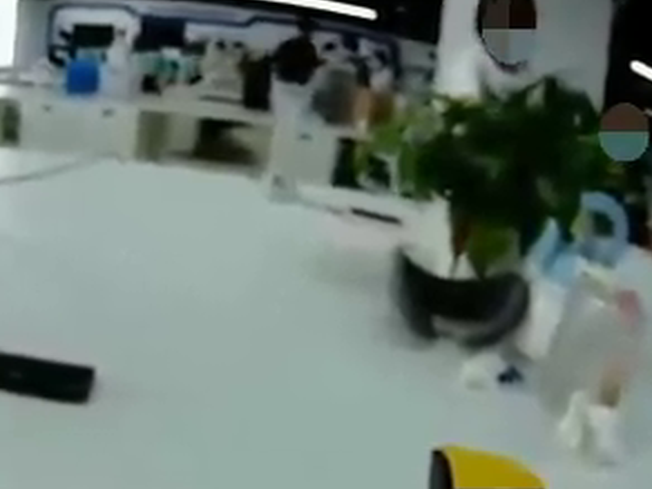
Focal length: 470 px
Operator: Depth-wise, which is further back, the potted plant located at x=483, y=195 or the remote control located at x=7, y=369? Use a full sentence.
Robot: For the potted plant located at x=483, y=195 versus the remote control located at x=7, y=369, the deeper object is the potted plant.
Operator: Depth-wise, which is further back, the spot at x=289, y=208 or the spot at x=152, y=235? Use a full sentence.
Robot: For the spot at x=289, y=208 versus the spot at x=152, y=235, the deeper object is the spot at x=289, y=208.
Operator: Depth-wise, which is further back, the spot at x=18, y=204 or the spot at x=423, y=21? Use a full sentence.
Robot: For the spot at x=18, y=204 versus the spot at x=423, y=21, the deeper object is the spot at x=423, y=21.
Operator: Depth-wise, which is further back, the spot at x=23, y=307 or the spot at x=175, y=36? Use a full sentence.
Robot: For the spot at x=23, y=307 versus the spot at x=175, y=36, the deeper object is the spot at x=175, y=36.
